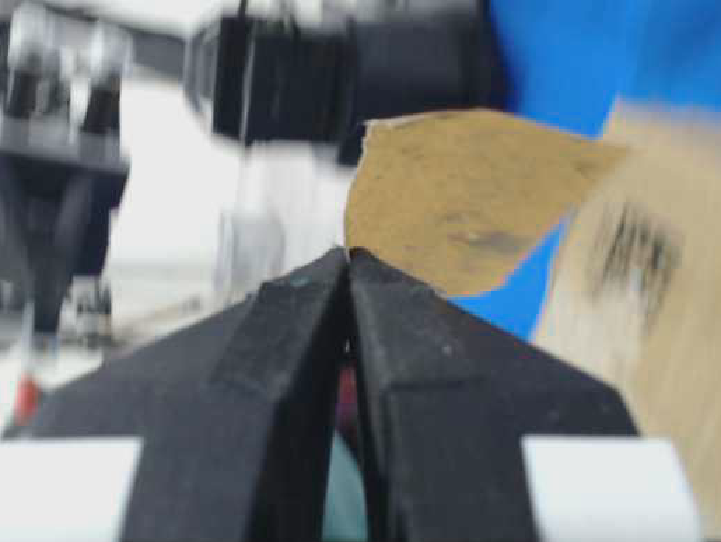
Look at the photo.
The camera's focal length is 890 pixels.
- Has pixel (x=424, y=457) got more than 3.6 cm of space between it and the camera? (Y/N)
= Y.
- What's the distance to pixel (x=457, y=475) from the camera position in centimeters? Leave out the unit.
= 6.5
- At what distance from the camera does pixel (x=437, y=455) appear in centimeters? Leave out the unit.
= 6.7
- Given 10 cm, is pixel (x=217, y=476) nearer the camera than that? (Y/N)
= Y.
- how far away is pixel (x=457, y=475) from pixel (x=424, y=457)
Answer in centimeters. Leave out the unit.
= 0.3
